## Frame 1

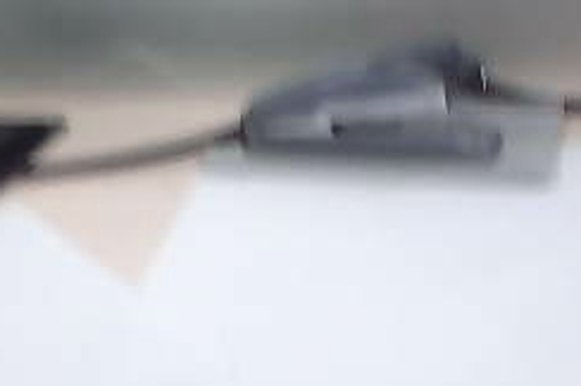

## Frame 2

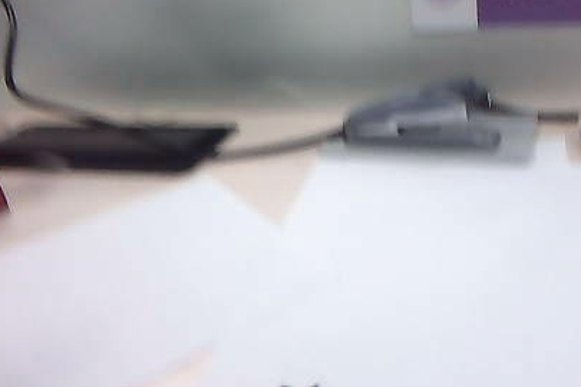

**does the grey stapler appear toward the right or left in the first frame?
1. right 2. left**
1

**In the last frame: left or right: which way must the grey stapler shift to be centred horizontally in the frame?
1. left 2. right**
1

